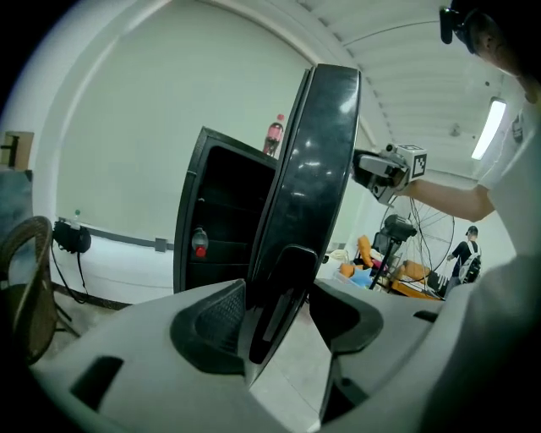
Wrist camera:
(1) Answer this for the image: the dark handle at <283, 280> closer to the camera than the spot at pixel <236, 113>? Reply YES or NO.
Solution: YES
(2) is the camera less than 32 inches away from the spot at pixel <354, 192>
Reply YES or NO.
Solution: NO
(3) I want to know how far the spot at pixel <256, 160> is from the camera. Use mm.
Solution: ~319 millimetres
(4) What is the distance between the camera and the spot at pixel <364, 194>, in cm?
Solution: ~205.1 centimetres
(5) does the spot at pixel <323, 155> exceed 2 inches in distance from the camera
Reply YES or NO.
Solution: YES
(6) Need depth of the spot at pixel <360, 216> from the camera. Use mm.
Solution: ~2066 millimetres
